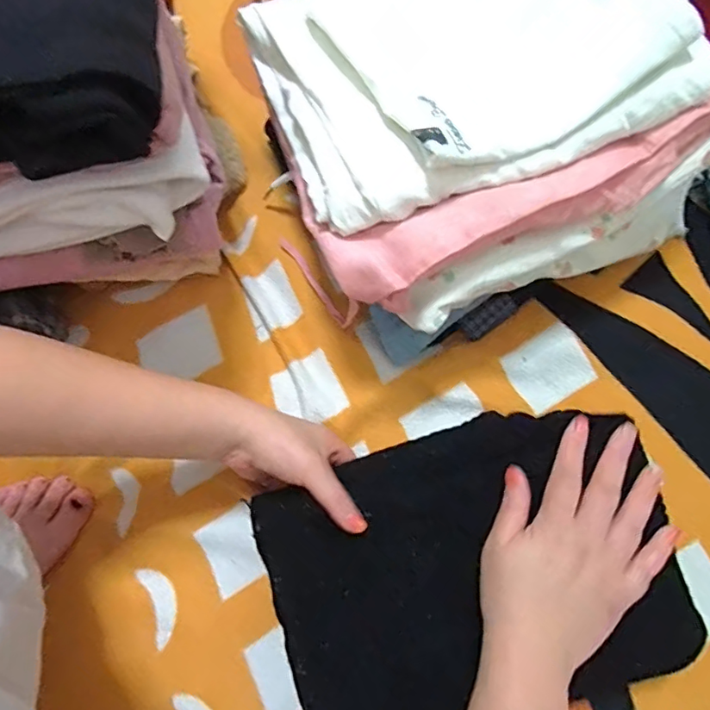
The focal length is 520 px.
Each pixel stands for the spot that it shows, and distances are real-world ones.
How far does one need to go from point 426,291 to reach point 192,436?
0.612ft

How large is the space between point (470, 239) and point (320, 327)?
17.4 cm

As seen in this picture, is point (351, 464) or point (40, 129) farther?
point (351, 464)

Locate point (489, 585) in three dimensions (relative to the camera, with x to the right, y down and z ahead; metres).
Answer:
(0.085, 0.145, 0.343)

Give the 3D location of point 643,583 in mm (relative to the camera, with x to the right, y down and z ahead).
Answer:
(178, 140, 337)

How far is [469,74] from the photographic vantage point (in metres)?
0.337

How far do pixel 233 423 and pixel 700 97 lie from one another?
0.381 metres

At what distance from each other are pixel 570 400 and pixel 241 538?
298mm

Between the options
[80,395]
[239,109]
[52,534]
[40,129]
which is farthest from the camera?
[239,109]

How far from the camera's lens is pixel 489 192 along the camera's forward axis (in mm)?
338

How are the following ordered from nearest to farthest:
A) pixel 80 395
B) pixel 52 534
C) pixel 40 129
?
1. pixel 40 129
2. pixel 80 395
3. pixel 52 534

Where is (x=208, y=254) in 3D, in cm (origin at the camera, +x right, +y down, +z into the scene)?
(-13.0, -9.0, 45.1)

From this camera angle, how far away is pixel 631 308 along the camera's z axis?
46.4cm

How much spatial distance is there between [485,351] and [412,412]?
0.085 meters

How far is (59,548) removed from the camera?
1.488 ft

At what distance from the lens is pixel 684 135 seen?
34.5 centimetres

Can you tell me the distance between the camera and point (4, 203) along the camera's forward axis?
319 millimetres

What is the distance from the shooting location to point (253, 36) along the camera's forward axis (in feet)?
1.216

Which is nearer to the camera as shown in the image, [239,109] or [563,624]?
[563,624]

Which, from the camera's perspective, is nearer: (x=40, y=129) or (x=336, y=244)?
(x=40, y=129)

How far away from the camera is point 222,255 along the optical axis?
46.7 centimetres

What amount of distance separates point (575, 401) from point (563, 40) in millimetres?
279

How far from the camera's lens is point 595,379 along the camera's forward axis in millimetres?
450
